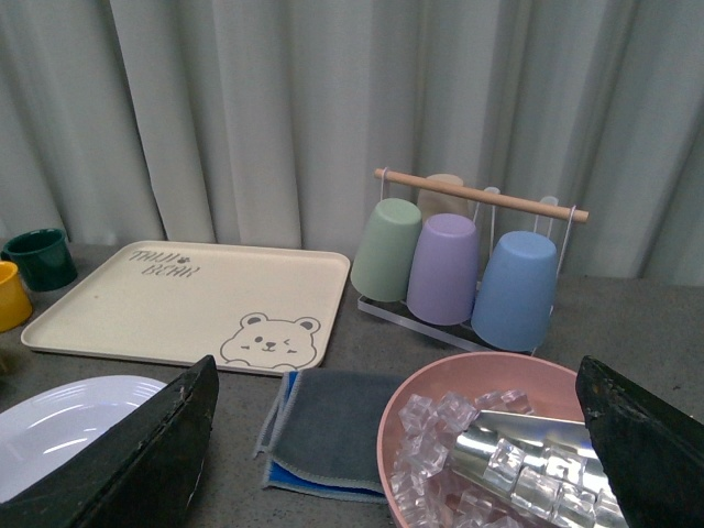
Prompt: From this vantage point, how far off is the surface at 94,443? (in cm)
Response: 7.2 centimetres

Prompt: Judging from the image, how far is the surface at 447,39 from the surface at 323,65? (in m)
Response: 0.161 metres

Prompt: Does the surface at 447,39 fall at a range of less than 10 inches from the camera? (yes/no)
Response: no

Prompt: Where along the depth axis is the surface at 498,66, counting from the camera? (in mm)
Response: 548 millimetres

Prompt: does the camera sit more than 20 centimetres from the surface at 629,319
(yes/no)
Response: yes

